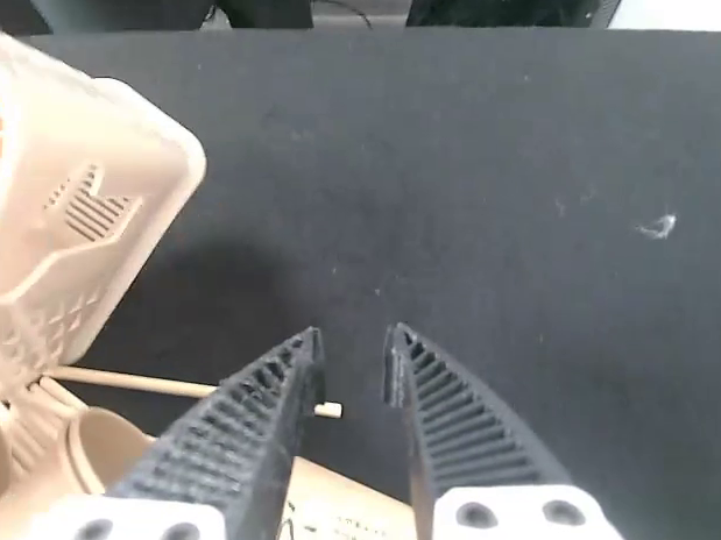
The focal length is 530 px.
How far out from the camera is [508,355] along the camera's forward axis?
27.3 centimetres

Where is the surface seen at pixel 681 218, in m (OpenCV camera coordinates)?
(0.185, -0.030, 0.306)

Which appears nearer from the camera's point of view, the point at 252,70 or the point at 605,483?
the point at 605,483

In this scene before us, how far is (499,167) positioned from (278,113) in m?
0.150

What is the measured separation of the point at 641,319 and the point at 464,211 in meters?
0.111

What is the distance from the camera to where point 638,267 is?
293 millimetres

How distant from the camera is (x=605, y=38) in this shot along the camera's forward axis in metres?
0.379

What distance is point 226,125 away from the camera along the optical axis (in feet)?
1.164

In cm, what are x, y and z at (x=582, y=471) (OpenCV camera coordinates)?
(10.3, 9.3, 24.7)

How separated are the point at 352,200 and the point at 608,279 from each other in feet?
0.496

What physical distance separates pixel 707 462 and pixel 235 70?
0.366m

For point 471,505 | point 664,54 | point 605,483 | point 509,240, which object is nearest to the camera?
point 471,505

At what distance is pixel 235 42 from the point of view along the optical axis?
1.294 feet

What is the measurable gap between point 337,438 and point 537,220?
167 millimetres

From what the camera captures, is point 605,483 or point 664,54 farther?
point 664,54

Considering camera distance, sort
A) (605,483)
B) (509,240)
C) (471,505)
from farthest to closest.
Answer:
(509,240) > (605,483) > (471,505)

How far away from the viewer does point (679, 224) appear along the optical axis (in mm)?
305

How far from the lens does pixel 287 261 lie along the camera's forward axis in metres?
0.306

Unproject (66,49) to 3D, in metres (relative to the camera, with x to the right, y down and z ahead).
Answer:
(-0.222, -0.167, 0.400)

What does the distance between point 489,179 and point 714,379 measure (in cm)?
15.8

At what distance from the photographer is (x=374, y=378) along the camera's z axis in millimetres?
273

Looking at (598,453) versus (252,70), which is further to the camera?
(252,70)

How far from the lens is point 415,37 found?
1.275ft
